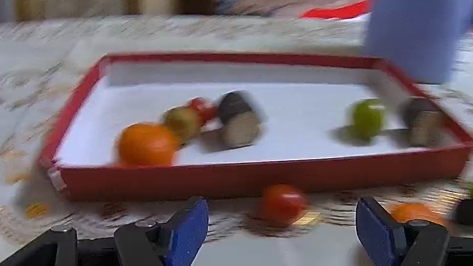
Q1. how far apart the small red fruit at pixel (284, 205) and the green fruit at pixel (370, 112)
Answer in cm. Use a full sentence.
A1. The distance separating the small red fruit at pixel (284, 205) and the green fruit at pixel (370, 112) is roughly 13.6 cm.

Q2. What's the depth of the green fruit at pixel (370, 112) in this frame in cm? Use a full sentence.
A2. The green fruit at pixel (370, 112) has a depth from the camera of 32.7 cm.

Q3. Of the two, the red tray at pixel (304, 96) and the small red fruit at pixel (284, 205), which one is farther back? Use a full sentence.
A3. When the red tray at pixel (304, 96) and the small red fruit at pixel (284, 205) are compared by camera distance, the farther is the red tray.

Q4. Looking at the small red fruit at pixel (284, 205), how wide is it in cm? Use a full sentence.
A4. Edge to edge, the small red fruit at pixel (284, 205) spans 2.7 cm.

